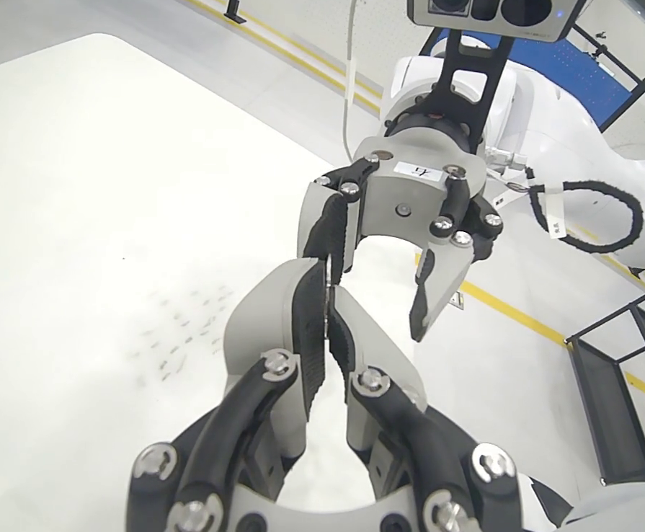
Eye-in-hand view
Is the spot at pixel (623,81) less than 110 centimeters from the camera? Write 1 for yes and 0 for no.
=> 0
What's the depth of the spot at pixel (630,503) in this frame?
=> That's 31 centimeters.
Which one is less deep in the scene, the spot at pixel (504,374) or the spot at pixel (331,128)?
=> Looks like the spot at pixel (504,374).
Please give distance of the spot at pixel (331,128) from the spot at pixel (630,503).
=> approx 236 centimeters
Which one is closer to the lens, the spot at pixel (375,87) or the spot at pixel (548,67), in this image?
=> The closer one is the spot at pixel (548,67).
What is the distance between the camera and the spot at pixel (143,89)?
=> I'd say 49 centimeters.
